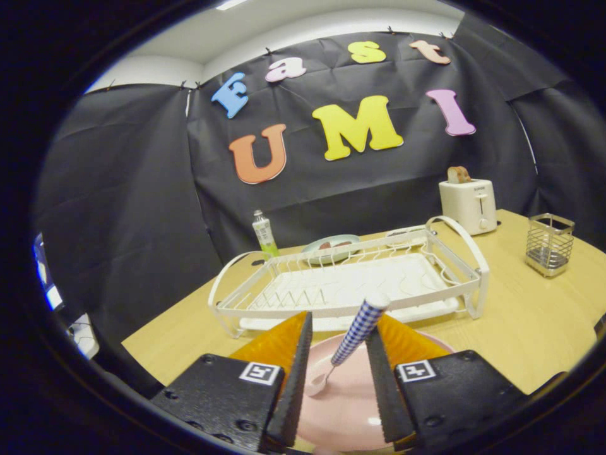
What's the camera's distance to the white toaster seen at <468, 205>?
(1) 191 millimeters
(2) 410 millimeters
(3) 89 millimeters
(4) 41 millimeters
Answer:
2
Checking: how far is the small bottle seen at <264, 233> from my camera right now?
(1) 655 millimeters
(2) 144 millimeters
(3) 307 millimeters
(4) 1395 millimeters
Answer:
1
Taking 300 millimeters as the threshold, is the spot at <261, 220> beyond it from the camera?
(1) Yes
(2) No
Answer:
1
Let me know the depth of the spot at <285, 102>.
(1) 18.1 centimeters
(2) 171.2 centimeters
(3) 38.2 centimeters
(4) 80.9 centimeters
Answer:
4
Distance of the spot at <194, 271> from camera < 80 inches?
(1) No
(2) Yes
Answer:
2
